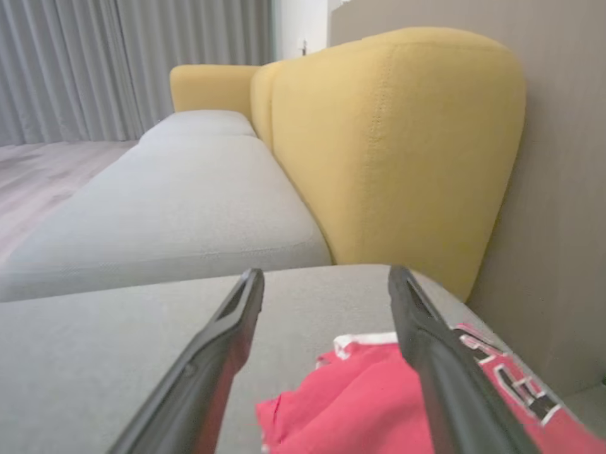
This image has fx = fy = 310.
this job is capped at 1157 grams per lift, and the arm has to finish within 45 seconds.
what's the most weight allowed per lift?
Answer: 1157 grams
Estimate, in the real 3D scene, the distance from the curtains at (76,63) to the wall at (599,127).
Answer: Going straight from the curtains at (76,63) to the wall at (599,127) covers 365.0 centimeters.
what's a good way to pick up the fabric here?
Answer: pinch a raised fold and lift gently
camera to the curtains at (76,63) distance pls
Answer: The camera is separated from the curtains at (76,63) by 286.0 centimeters.
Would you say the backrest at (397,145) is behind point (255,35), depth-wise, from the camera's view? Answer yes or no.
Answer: no
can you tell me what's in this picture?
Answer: a gripper's two dark fingers are over a crumpled piece of red fabric on a grey seat, with a yellow-backed sofa and grey curtains behind.
